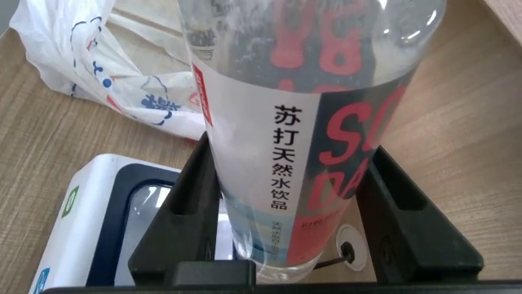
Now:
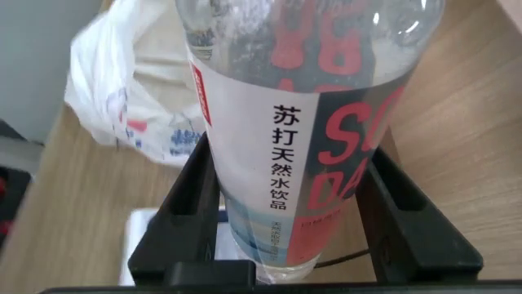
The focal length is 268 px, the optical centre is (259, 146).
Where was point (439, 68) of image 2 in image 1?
[409, 93]
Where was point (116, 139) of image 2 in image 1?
[72, 84]
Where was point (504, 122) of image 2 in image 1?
[466, 144]
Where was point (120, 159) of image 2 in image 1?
[73, 110]
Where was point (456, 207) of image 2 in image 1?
hidden
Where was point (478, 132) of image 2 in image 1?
[441, 153]
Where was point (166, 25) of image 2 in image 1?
out of view
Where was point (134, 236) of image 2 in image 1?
[81, 192]
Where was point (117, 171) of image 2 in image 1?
[66, 122]
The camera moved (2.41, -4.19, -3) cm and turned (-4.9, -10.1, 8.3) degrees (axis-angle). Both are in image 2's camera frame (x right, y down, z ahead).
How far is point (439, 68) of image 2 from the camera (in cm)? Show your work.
Same point in image 1: (409, 93)
Lens distortion: small
Without the rotation = (409, 93) rotated by (4.9, 10.1, -8.3) degrees = (471, 32)
Shift in y = 32 − 68 = -36 px
Pixels from centre = 32 − 146 = -114 px
Depth = (focal length × move down − pixels from centre × move ahead) ÷ shift = (268 × (-4.19) − (-114) × (-3)) ÷ (-36) = (-1122.92 − 342) ÷ (-36) = -1464.92 ÷ (-36) = 40.7 cm
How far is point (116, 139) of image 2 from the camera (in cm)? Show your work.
Same point in image 1: (72, 84)
Lens distortion: small
Without the rotation = (72, 84) rotated by (4.9, 10.1, -8.3) degrees = (125, 89)
Shift in y = 89 − 139 = -50 px
Pixels from centre = 89 − 146 = -57 px
Depth = (focal length × move down − pixels from centre × move ahead) ÷ shift = (268 × (-4.19) − (-57) × (-3)) ÷ (-50) = (-1122.92 − 171) ÷ (-50) = -1293.92 ÷ (-50) = 25.9 cm
